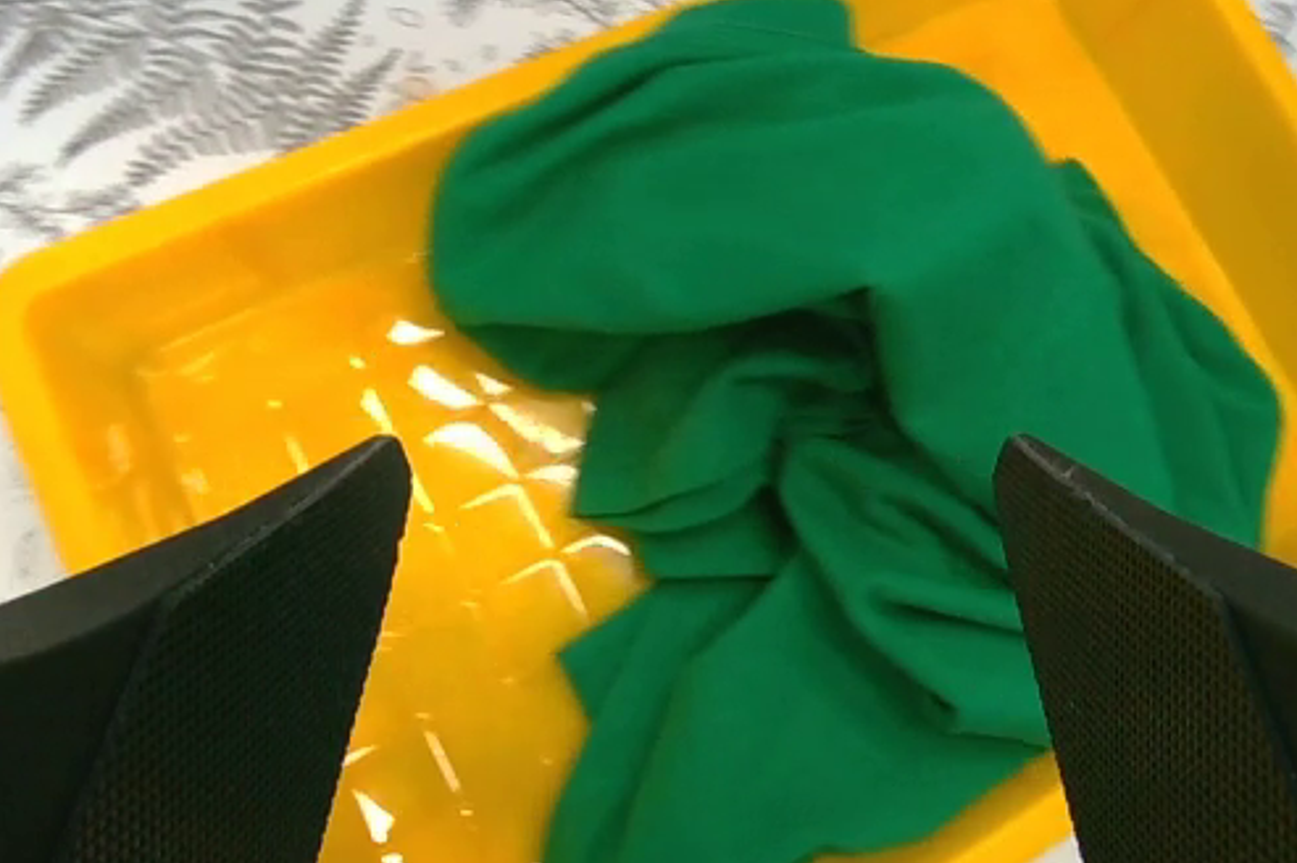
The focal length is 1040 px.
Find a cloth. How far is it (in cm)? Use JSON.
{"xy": [816, 274], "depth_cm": 23.2}
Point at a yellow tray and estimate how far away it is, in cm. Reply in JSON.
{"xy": [224, 335], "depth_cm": 31.1}
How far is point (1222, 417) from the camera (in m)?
0.312
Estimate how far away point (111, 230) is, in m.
0.257
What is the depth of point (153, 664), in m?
0.082
